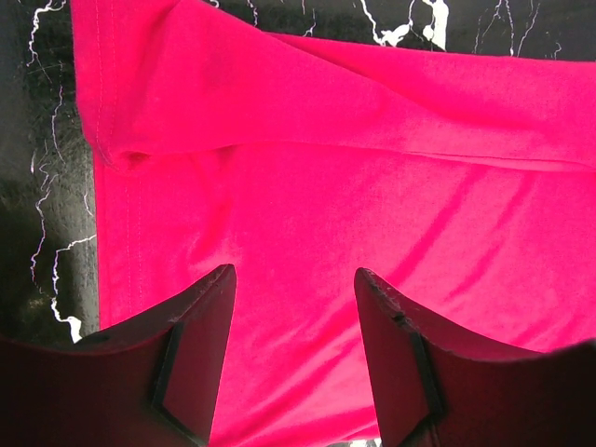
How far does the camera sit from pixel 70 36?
0.186 meters

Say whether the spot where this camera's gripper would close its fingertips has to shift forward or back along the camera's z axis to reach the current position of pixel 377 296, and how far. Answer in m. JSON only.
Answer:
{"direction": "back", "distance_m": 0.040}

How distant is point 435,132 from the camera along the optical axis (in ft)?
0.801

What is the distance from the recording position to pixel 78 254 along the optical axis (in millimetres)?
224

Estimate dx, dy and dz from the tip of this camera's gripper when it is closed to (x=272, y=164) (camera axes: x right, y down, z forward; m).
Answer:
(-0.015, -0.059, 0.084)

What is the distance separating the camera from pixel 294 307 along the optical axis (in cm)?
27.4

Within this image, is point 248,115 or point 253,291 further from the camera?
point 253,291

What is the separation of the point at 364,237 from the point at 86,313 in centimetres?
19.8

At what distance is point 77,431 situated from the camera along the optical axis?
2.03 inches

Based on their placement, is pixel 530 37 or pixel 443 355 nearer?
pixel 443 355

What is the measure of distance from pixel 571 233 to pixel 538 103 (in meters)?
0.133

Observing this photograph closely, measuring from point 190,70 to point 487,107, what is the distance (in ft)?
0.655

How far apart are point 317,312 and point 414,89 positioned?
173 mm

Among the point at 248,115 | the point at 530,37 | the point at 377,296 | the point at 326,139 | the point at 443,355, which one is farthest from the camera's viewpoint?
the point at 530,37

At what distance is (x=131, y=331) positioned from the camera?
77mm

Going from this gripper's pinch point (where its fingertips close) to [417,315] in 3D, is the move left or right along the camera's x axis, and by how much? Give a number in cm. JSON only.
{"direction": "right", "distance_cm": 3.2}

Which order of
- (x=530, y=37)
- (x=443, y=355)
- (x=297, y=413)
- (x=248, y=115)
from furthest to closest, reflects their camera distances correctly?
(x=297, y=413) > (x=530, y=37) > (x=248, y=115) > (x=443, y=355)

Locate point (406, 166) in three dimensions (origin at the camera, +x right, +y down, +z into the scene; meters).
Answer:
(0.076, -0.043, 0.259)

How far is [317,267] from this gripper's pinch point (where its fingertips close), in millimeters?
120

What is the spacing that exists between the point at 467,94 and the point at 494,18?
0.052m

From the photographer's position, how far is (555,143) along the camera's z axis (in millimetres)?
276

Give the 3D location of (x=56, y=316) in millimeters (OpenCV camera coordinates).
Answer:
(-158, 58, 234)

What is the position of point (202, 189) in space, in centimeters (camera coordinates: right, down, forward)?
(-6.1, -2.3, 22.7)

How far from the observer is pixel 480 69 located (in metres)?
0.244

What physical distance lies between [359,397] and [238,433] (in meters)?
0.108

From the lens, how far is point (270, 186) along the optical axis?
23.8 cm
